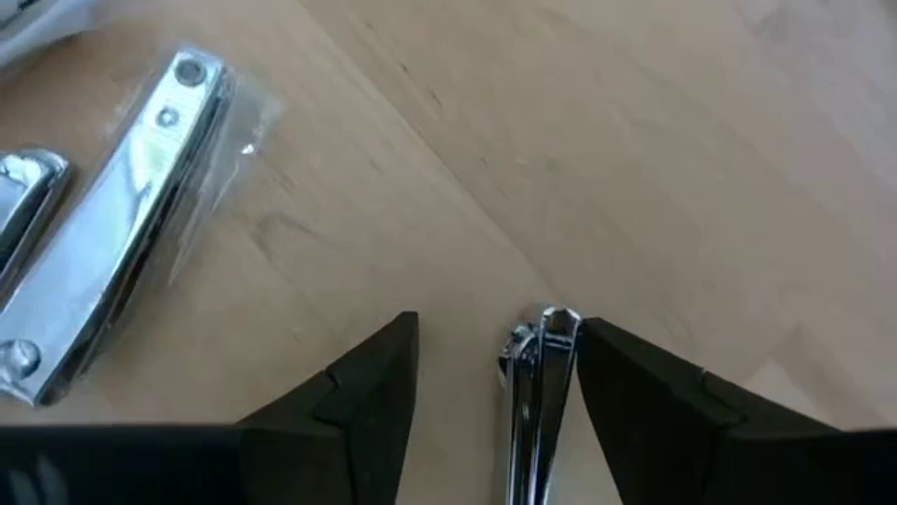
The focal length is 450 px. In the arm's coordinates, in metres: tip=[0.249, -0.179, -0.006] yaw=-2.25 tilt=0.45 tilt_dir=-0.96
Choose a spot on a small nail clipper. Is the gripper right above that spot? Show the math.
Small nail clipper: pixel (540, 386)
Spot straight below the gripper: (494, 334)
Error right in the picture ≈ 0.010 m
Error up in the picture ≈ -0.011 m
Picture right, in the arm's axes = (cos(yaw), sin(yaw)) = (cos(-2.25), sin(-2.25)) = (-0.628, -0.778)
Picture up, in the arm's axes = (-sin(yaw), cos(yaw)) = (0.778, -0.628)
Move = error right · picture right + error up · picture up = 0.010 · (-0.628, -0.778) + (-0.011) · (0.778, -0.628) = (-0.015, -0.001) m
New position = tip + move = (0.249, -0.179) + (-0.015, -0.001) = (0.234, -0.180) m
Length of the move = √((-0.015)² + (-0.001)²) = 0.015 m
Lined up (within 0.02 m)? 0.015 < 0.02, so yes
